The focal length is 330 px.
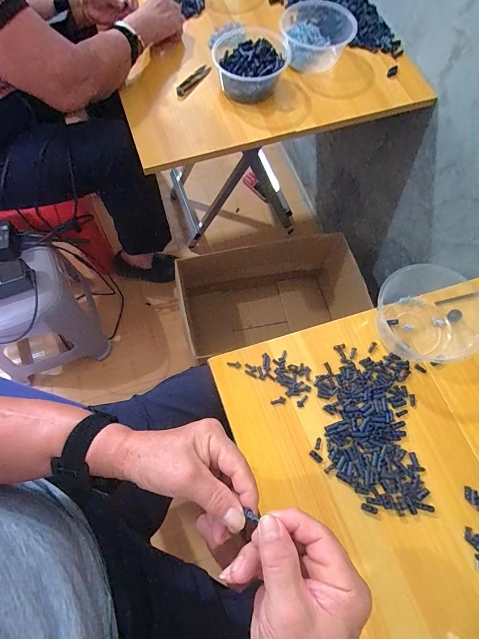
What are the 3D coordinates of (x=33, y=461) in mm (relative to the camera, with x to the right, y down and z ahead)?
(-187, 129, 260)

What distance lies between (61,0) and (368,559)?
1274mm

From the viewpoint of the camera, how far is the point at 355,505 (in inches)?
16.14

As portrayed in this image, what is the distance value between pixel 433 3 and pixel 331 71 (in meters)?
0.18

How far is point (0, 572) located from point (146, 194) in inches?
35.23

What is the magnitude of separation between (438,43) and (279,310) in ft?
2.17

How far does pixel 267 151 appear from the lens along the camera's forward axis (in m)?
1.44

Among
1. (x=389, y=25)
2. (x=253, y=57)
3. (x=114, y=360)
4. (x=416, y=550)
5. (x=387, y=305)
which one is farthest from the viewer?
(x=114, y=360)

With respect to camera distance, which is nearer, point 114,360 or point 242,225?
point 114,360

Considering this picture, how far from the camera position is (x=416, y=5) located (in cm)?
78.3

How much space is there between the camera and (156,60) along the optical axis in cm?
82.5

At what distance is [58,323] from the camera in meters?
0.77

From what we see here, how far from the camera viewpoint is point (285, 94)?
2.433 ft

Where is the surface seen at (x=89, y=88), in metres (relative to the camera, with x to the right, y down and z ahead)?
(-0.308, -0.449, 0.695)

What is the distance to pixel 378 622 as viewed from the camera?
35.5cm

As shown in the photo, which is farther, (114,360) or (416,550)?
(114,360)

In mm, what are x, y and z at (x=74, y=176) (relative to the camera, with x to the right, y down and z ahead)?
(-414, -340, 820)

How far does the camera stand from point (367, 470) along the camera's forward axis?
42.9 centimetres

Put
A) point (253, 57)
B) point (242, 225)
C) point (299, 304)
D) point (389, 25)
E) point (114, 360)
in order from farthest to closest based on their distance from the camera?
point (242, 225), point (299, 304), point (114, 360), point (389, 25), point (253, 57)

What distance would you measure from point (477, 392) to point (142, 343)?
2.792 feet

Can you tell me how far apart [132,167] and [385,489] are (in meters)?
0.86

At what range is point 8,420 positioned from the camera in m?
0.27
